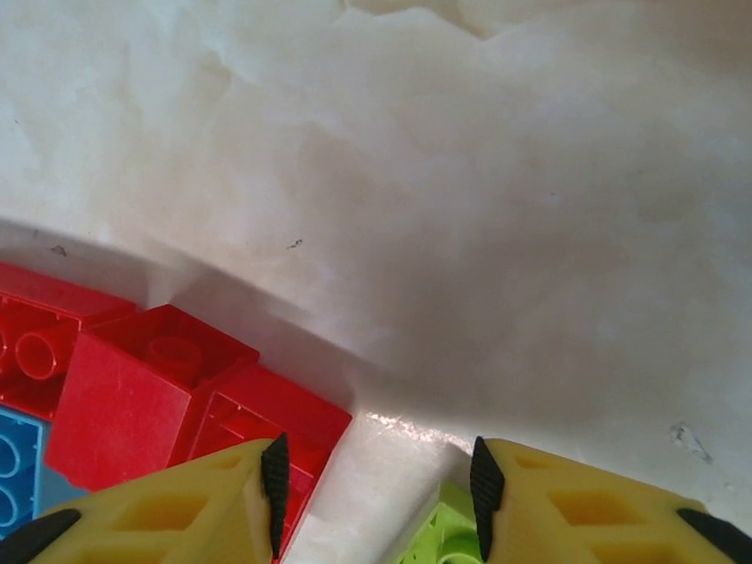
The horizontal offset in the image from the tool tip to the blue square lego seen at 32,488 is 9.8 cm left.
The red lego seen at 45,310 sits 9.5 cm from the gripper's fingertips.
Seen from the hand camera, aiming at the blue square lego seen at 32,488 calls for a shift down.
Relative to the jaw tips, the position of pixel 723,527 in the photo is lower.
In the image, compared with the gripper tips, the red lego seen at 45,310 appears higher.
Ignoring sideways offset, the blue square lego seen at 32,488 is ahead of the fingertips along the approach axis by 2.4 cm.
